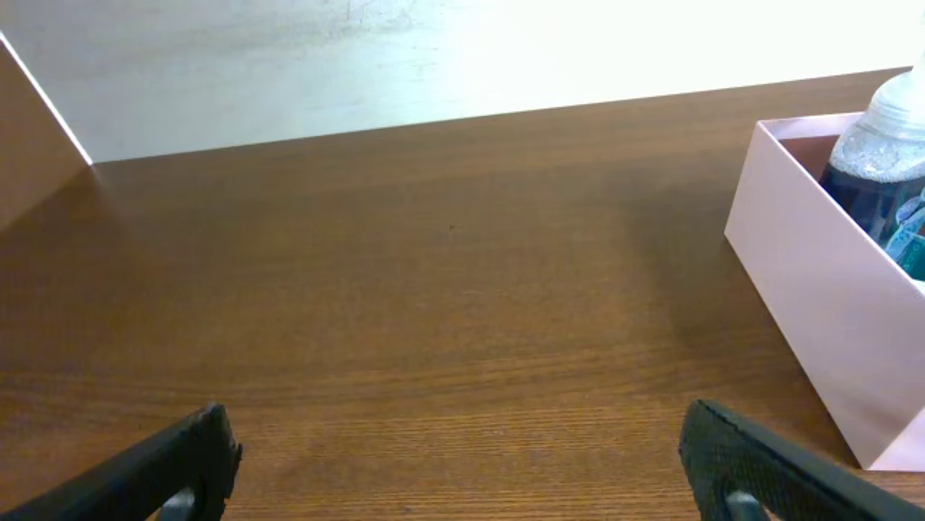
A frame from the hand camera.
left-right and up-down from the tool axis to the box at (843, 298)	right: 19 cm and down: 4 cm
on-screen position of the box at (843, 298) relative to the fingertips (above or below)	above
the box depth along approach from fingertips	13 cm
